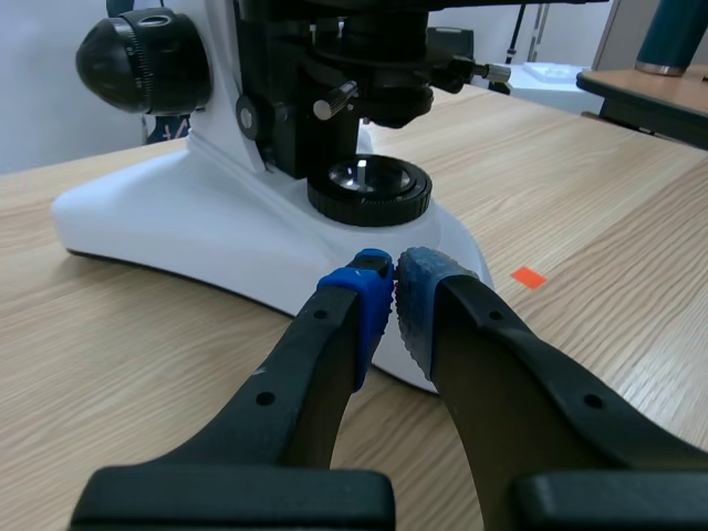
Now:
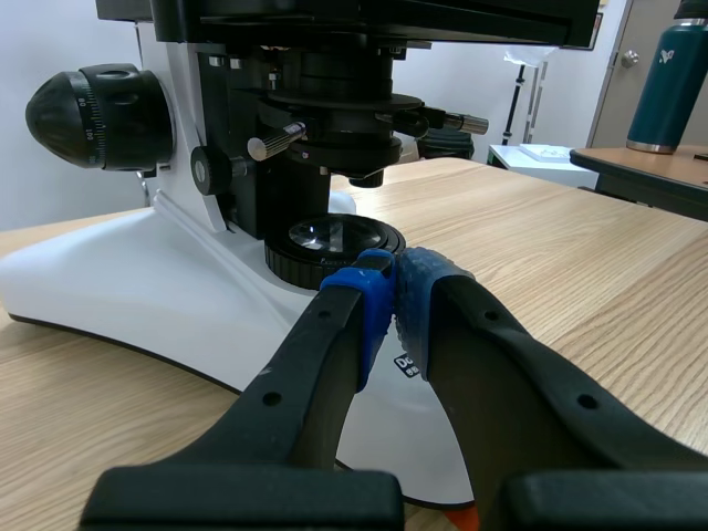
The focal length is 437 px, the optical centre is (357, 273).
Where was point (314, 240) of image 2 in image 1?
[352, 181]
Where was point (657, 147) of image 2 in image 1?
[666, 69]
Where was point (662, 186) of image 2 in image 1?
[666, 112]
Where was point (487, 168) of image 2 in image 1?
[492, 95]
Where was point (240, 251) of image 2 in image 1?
[284, 191]
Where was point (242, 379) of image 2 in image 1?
[291, 303]
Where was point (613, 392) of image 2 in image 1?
[603, 309]
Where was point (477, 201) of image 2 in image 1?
[483, 131]
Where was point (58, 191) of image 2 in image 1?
[50, 121]
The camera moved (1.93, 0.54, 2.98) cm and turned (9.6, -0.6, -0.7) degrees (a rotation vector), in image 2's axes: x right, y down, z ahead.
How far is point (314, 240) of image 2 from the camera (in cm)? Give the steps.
In image 1: (352, 181)
Lens distortion: small
Without the rotation = (352, 181) rotated by (-9.6, 0.6, 0.7) degrees = (357, 256)
Parallax in x = 357 - 314 = 43 px
Pixels from centre = 357 - 357 = 0 px
Depth = (focal length × move right - pixels from centre × move ahead) / parallax = (437 × 1.93 - 0 × 2.98) / 43 = (843.41 - 0) / 43 = 843.41 / 43 = 19.6 cm
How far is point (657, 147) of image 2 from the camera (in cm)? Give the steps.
In image 1: (666, 69)
Lens distortion: small
Without the rotation = (666, 69) rotated by (-9.6, 0.6, 0.7) degrees = (656, 155)
Parallax in y = 155 - 147 = 8 px, too small to triangulate
Estimated depth ≈ 89.5 cm
